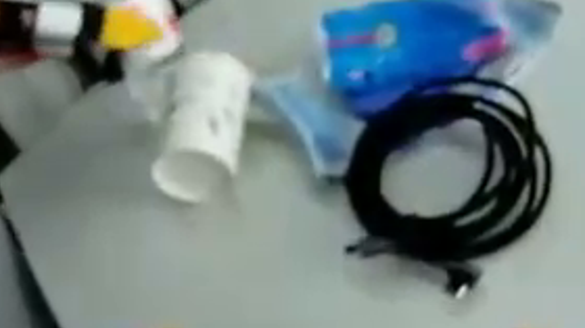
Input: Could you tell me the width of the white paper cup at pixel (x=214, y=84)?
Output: 1.8 inches
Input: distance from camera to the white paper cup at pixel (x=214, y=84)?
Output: 10.8 inches
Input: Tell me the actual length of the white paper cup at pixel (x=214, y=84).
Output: 4.0 inches
